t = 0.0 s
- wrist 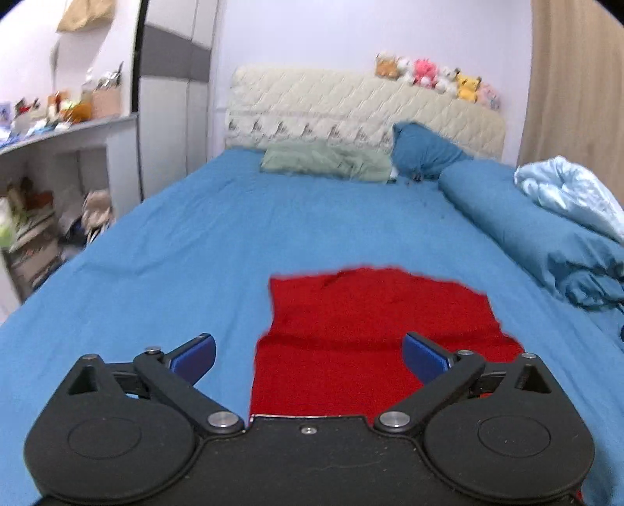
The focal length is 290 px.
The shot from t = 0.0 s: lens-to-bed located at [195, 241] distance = 64 cm
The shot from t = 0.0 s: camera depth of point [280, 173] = 126 cm
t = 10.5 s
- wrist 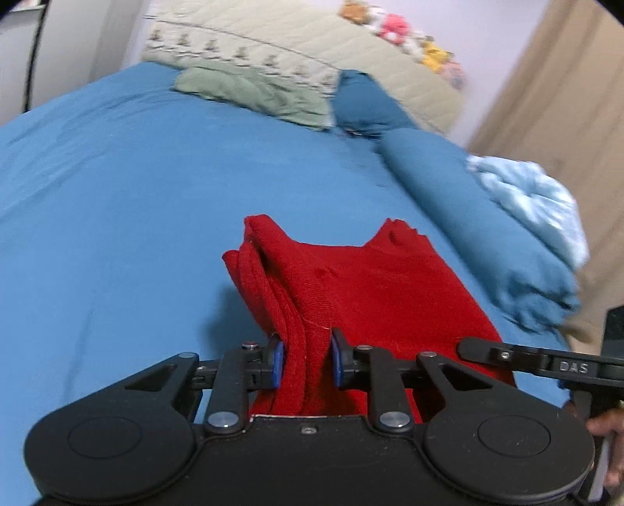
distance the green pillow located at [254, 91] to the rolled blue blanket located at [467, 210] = 85 cm
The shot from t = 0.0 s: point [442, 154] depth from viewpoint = 140 cm
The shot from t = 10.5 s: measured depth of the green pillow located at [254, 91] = 93 cm
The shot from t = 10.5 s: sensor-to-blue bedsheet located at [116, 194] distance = 35 cm
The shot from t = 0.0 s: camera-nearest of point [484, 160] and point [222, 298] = point [222, 298]
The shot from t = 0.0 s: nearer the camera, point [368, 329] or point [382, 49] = point [368, 329]
